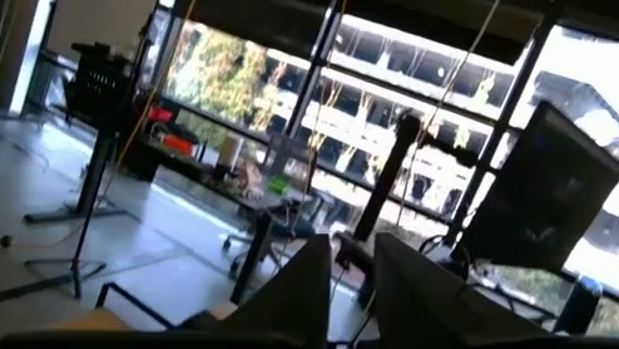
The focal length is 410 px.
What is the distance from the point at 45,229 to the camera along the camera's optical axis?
2.53 metres

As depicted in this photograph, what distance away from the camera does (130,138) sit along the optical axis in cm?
241.7

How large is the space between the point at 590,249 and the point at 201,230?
291.6 cm

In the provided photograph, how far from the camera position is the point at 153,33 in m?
3.52

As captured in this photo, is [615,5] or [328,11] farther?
[328,11]

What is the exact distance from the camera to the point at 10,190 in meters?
2.78

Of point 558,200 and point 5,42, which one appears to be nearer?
point 558,200

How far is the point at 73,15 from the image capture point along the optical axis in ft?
12.46

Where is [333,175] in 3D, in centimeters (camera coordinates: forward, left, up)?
(324.3, -19.4, -0.6)

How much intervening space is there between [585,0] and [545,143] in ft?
6.73

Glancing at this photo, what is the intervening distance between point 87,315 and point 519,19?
283.8 cm

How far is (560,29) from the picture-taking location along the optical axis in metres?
2.55

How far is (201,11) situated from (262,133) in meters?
1.22

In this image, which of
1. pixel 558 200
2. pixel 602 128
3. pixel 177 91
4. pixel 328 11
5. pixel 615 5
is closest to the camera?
pixel 558 200

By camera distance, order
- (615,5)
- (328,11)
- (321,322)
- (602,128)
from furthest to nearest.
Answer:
(328,11), (602,128), (615,5), (321,322)

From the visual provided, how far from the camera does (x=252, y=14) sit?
11.141 ft

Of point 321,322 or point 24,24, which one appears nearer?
point 321,322

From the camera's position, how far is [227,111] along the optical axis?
3537 mm

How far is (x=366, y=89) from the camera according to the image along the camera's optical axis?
310.5 centimetres

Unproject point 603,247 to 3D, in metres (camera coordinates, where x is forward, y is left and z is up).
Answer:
(2.716, -1.999, -0.500)

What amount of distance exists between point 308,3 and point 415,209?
180.0 cm

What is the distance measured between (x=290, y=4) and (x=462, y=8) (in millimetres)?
1345

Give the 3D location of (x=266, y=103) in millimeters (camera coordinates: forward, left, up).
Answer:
(3411, 363, 592)
